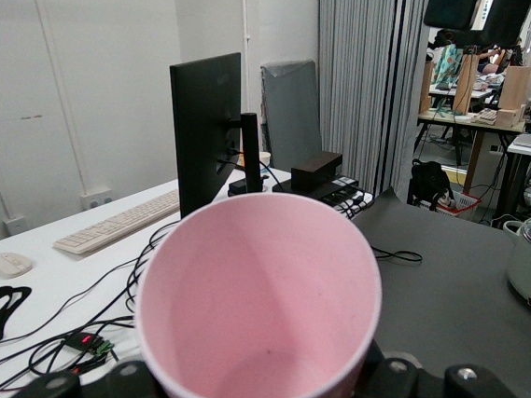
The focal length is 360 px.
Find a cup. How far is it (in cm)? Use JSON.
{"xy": [259, 308], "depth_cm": 16.5}
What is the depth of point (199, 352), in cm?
14.6
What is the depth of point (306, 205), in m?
0.13
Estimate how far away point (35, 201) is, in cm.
192.8
